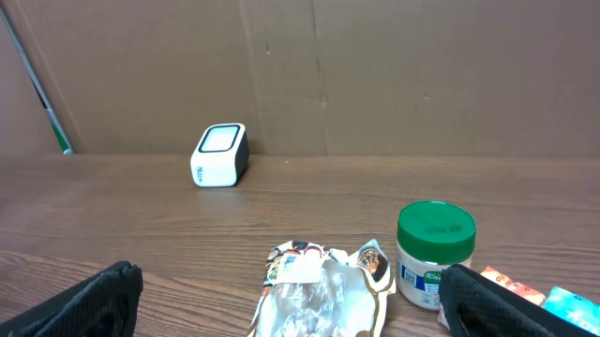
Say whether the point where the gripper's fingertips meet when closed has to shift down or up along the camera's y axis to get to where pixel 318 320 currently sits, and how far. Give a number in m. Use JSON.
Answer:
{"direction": "down", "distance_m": 0.097}

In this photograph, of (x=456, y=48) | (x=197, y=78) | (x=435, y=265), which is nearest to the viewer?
(x=435, y=265)

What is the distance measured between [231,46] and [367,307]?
1.835ft

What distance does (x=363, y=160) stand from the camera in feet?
2.023

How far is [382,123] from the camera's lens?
1.969 ft

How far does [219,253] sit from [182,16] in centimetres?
50.9

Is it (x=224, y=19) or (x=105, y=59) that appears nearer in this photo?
(x=224, y=19)

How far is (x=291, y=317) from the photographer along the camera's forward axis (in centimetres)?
26.8

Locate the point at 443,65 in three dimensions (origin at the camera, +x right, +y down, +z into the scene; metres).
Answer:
(0.253, -0.177, 0.523)

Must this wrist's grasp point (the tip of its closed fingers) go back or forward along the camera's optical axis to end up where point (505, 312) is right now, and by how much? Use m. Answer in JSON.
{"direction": "back", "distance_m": 0.027}

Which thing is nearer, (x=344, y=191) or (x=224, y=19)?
(x=344, y=191)

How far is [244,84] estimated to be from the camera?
658 millimetres

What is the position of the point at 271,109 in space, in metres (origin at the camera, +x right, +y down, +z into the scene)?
(-0.056, -0.127, 0.662)

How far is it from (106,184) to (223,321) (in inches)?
19.98

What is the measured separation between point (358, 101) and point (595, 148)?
404 mm

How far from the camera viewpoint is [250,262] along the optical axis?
0.381 metres

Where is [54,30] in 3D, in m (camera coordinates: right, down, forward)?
(-0.617, -0.349, 0.767)

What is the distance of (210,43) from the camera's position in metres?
0.640

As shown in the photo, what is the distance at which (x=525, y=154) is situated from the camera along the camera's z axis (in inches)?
21.46

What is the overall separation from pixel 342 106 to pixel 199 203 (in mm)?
331

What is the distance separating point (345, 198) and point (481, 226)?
19.0 centimetres

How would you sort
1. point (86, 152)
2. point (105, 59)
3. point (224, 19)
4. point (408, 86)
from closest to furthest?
point (408, 86) → point (224, 19) → point (105, 59) → point (86, 152)

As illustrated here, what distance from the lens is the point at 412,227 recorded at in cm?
27.0

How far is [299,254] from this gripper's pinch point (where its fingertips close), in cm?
24.2

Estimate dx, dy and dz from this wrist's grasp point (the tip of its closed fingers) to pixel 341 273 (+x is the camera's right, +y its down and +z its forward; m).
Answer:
(0.043, 0.068, 0.196)

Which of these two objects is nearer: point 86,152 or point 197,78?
point 197,78

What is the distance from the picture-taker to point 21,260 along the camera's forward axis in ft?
1.456
